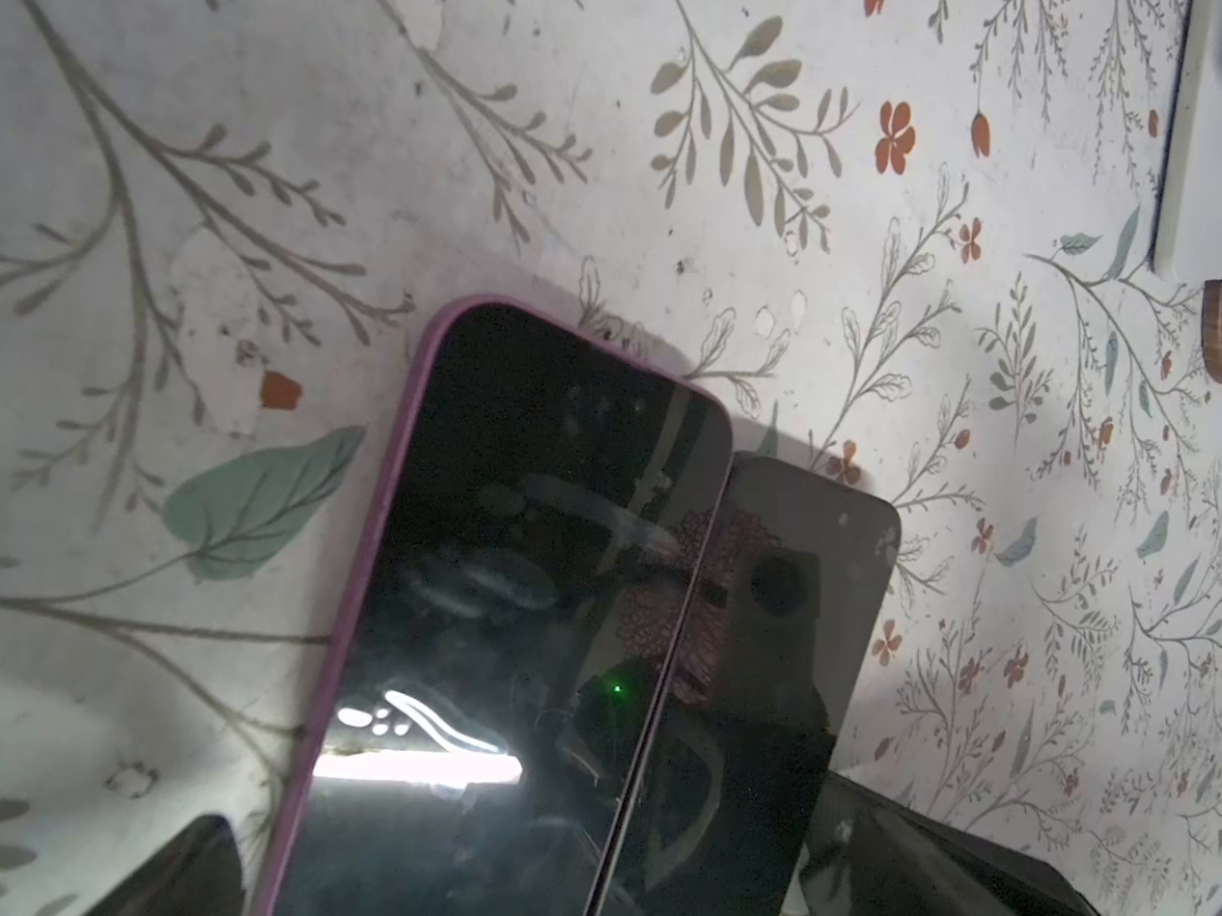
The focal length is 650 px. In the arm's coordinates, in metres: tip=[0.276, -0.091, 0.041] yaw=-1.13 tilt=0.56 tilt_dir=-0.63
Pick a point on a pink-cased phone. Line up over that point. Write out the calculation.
Pink-cased phone: pixel (319, 717)
Spot straight below the gripper: (466, 744)
Error right in the image ≈ -0.025 m
Error up in the image ≈ 0.012 m
Image right, in the arm's axes = (cos(yaw), sin(yaw)) = (cos(-1.13), sin(-1.13)) = (0.427, -0.904)
Image up, in the arm's axes = (-sin(yaw), cos(yaw)) = (0.904, 0.427)
Move = error right * image right + error up * image up = -0.025 * (0.427, -0.904) + 0.012 * (0.904, 0.427) = (0.000, 0.028) m
Target = tip + move = (0.276, -0.091) + (0.000, 0.028) = (0.276, -0.063) m
Length of the move = sqrt(0.000^2 + 0.028^2) = 0.028 m
Lined up already (within 0.02 m)? 0.028 >= 0.02, so no
